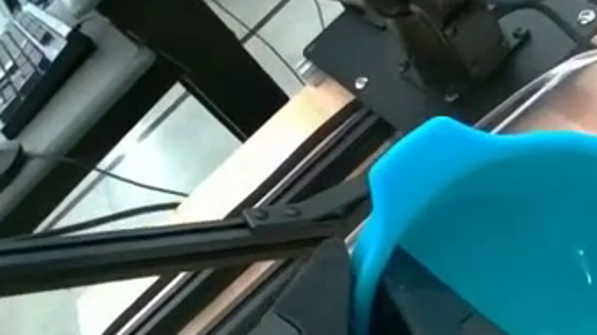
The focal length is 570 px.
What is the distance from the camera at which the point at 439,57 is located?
0.332 metres

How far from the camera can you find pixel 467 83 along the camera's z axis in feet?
1.106

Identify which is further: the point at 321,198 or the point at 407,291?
the point at 321,198

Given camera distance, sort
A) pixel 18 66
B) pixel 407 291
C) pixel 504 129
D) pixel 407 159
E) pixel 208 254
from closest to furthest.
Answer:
1. pixel 407 291
2. pixel 407 159
3. pixel 208 254
4. pixel 504 129
5. pixel 18 66

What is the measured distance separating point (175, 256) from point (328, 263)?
9.20 inches

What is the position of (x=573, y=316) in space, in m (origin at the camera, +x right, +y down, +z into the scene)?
(0.062, 0.034, 0.128)

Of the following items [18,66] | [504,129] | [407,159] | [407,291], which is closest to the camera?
[407,291]

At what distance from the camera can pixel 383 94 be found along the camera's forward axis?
0.383 meters

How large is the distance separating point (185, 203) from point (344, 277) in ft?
1.401

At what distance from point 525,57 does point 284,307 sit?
0.995ft

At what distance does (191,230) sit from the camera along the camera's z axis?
1.050ft

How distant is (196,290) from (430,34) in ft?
0.764

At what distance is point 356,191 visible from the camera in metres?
0.344

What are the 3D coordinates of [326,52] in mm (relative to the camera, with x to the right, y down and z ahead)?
(22, -92, 455)

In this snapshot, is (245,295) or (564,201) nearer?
(564,201)

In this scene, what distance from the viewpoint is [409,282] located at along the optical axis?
8.5 centimetres

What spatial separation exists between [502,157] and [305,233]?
23.2 cm

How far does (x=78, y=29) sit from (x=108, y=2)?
0.617ft

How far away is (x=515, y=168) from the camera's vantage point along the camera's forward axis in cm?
11.2

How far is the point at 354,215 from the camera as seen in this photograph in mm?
342

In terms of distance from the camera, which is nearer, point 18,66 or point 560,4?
point 560,4

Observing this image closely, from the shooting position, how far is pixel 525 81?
325 mm

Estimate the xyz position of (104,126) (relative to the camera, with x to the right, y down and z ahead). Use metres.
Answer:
(-0.219, -0.047, 0.644)
